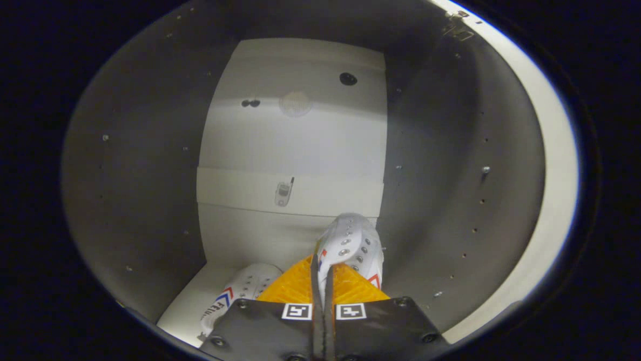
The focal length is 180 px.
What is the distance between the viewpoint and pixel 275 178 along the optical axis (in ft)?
0.933

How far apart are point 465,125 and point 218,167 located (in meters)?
0.353

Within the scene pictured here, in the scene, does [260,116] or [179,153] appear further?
[260,116]

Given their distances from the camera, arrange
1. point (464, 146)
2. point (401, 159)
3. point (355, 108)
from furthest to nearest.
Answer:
1. point (355, 108)
2. point (401, 159)
3. point (464, 146)

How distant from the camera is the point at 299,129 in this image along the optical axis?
28.8 centimetres

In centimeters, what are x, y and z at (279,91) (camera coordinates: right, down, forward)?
(-7.6, -18.8, 28.2)

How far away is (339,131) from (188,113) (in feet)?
0.849

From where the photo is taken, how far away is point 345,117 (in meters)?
0.299

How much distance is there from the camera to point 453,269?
0.116 meters

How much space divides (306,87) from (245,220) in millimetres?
297

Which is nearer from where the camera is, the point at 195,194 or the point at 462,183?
the point at 462,183

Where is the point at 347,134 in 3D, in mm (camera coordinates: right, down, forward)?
(47, -93, 299)

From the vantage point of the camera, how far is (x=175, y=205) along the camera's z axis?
7.80 inches

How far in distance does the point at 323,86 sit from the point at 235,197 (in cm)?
28.1

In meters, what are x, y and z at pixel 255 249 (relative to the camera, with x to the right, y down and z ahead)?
(-0.121, 0.146, 0.289)

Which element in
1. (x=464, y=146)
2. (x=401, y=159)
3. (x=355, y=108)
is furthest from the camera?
(x=355, y=108)

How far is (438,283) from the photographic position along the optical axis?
126mm

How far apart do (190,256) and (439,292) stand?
1.245 feet

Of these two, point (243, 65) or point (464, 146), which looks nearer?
point (464, 146)

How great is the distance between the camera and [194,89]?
0.616 ft

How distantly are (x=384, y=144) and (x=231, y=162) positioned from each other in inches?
10.76

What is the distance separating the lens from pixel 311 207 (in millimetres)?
294

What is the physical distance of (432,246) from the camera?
15.9 cm
